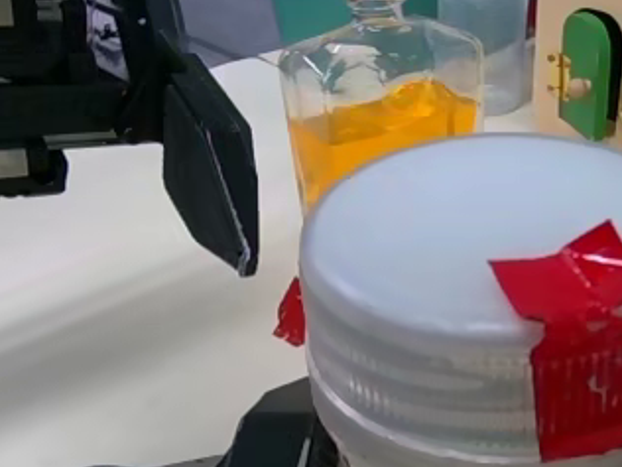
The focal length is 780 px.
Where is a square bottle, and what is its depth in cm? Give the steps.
Position in the image: (373, 111)
Edge pixels: (287, 119), (465, 34)
Apparent size = sqrt((465 - 287)^2 + (119 - 34)^2) = 197 px
True size ≈ 10.0 cm
Distance = focal length * true size / apparent size = 780 * 10.0 / 197 = 39.6 cm
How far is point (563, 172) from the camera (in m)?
0.069
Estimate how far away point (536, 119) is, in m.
0.527
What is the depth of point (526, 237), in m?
0.062
